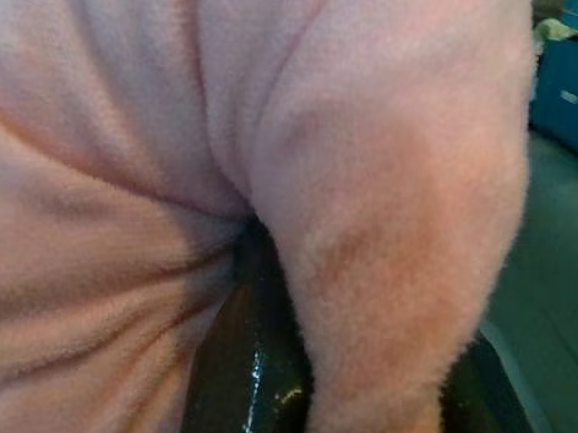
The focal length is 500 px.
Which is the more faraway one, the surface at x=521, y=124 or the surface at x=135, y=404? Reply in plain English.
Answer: The surface at x=135, y=404 is farther.
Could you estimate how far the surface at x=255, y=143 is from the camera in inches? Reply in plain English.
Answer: The camera is 3 inches from the surface at x=255, y=143.
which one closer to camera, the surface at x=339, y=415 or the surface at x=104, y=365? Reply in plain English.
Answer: The surface at x=339, y=415 is closer.
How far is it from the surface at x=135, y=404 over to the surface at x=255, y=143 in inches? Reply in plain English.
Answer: Looks like 2 inches.
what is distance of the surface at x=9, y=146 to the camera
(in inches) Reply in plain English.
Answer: Its depth is about 3 inches.
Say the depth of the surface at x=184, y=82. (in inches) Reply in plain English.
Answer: It's roughly 3 inches from the lens.
